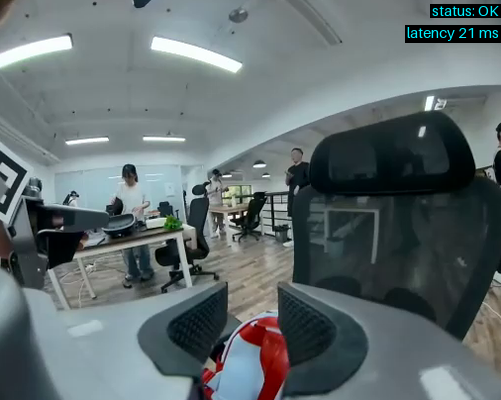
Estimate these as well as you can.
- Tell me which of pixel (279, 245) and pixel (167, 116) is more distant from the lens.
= pixel (167, 116)
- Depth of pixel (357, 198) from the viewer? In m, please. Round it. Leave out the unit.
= 0.3
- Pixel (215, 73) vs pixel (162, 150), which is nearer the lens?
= pixel (215, 73)
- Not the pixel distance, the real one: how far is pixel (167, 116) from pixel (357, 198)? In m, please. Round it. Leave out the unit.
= 5.3
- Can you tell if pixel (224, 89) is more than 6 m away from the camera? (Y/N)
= N.
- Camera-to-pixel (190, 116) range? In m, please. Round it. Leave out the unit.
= 4.3
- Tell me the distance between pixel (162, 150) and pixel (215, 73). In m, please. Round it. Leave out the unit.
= 3.4
